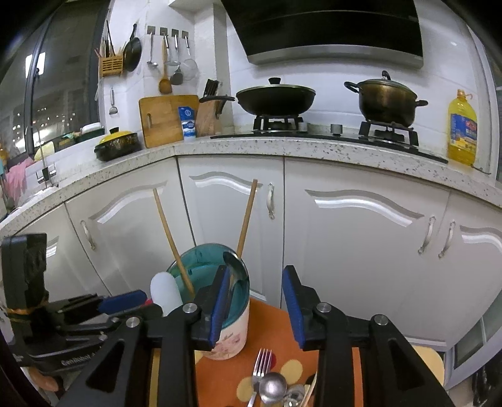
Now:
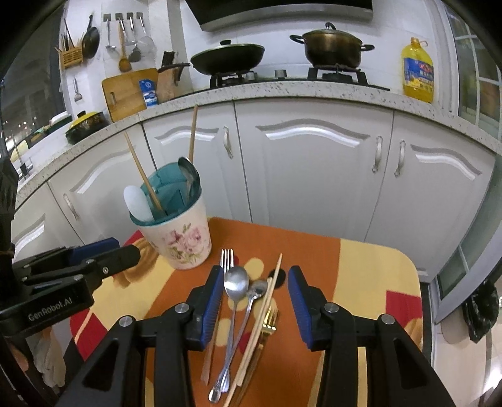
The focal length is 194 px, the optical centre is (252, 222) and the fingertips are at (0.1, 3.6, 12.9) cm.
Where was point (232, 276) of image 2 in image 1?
[267, 382]
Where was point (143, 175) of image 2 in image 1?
[175, 252]
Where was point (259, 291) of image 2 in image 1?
[295, 396]
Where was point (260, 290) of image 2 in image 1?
[296, 395]
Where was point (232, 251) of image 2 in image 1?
[270, 351]
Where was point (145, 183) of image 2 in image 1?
[177, 263]
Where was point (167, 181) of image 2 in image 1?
[205, 261]
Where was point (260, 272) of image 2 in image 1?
[298, 376]
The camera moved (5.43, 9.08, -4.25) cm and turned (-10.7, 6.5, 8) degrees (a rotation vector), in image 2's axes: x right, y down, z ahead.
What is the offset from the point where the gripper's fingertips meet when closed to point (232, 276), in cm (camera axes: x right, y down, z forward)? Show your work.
Same point in image 1: (267, 382)
Lens distortion: too large to triangulate
Estimated depth ≈ 26.6 cm
Right of the camera ≈ -2.9 cm
Down from the camera ≈ 7.6 cm
From the fingertips = (right, down, depth) - fingertips = (-2.9, 7.6, 26.6) - (0.1, 3.6, 12.9) = (-3.0, 4.0, 13.7) cm
Would closing now pinch that exact spot? no
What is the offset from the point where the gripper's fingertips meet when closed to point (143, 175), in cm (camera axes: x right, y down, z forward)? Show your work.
Same point in image 1: (175, 252)
Lens distortion: too large to triangulate
Estimated depth ≈ 27.8 cm
Right of the camera ≈ -18.2 cm
Down from the camera ≈ -7.9 cm
From the fingertips = (right, down, depth) - fingertips = (-18.2, -7.9, 27.8) - (0.1, 3.6, 12.9) = (-18.3, -11.5, 14.9) cm
Would closing now pinch that exact spot? no
